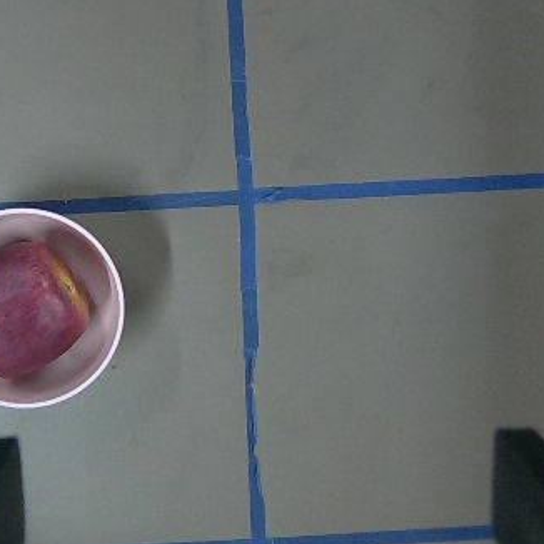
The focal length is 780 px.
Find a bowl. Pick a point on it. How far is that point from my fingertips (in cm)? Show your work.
Where the fingertips would meet: at (253, 451), depth ≈ 16.0 cm
Bowl: at (64, 377), depth ≈ 47.7 cm
Forward = object depth − fingertip depth = 47.7 − 16.0 = 31.7 cm
Right of the fingertips ≈ -9.2 cm
Down from the fingertips ≈ 6.9 cm
Straight-line distance = √(forward² + right² + down²) = √(31.7² + (-9.2)² + 6.9²) = 33.7 cm
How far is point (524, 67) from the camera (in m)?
0.504
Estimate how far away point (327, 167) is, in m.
0.507
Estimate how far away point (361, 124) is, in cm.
50.5
